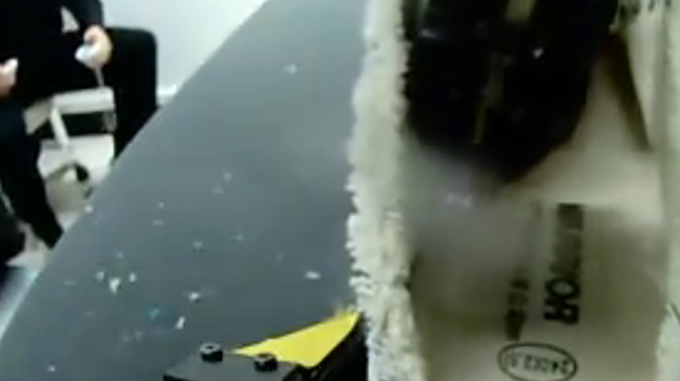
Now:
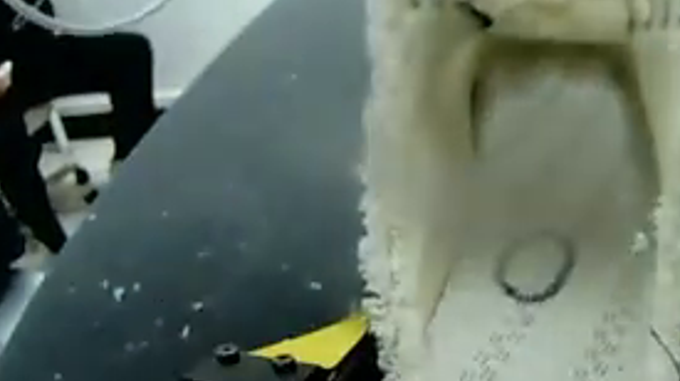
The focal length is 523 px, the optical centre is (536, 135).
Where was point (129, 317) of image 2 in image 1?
[124, 309]
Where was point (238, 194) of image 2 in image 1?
[235, 185]
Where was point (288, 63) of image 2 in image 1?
[287, 56]
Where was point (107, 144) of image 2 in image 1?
[107, 141]
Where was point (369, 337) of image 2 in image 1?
[355, 328]
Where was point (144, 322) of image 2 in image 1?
[140, 314]
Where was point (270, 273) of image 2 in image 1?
[266, 264]
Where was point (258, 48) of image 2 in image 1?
[257, 41]
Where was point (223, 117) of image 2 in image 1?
[221, 109]
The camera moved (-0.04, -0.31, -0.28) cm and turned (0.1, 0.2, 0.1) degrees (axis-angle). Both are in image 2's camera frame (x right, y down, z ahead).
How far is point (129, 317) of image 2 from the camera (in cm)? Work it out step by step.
Match in image 1: (124, 309)
Lens distortion: too large to triangulate
Depth ~ 12.7 cm
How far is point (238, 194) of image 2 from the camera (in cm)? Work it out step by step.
Match in image 1: (235, 185)
Lens distortion: too large to triangulate
Depth ~ 18.9 cm
